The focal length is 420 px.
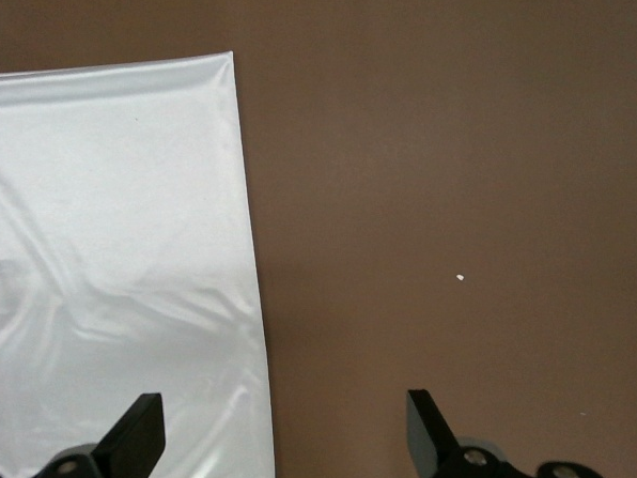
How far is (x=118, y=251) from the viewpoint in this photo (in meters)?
0.612

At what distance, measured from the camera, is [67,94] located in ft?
1.939

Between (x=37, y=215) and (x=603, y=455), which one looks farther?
(x=603, y=455)

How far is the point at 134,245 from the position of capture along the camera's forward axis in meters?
0.611

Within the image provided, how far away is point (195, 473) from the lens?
0.640 meters

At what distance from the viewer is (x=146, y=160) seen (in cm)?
60.1

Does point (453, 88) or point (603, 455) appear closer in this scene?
point (453, 88)

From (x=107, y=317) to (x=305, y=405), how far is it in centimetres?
33.1

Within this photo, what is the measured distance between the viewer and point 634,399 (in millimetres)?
638

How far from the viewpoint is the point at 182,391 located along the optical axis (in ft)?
2.065

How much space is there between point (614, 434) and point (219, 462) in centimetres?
62.0

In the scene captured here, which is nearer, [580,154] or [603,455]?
[580,154]

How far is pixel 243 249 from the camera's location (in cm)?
61.3

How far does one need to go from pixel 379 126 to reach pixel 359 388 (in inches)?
15.55

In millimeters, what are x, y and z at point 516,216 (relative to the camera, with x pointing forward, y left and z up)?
(613, -293, 33)

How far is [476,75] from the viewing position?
595 millimetres

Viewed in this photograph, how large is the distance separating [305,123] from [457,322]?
374 millimetres

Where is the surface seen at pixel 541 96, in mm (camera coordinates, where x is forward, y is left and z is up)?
(599, -321, 205)

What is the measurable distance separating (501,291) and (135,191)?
56.6cm

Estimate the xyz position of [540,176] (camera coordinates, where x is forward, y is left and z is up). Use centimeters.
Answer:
(60.8, -32.5, 9.1)

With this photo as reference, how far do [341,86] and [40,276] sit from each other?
530 mm
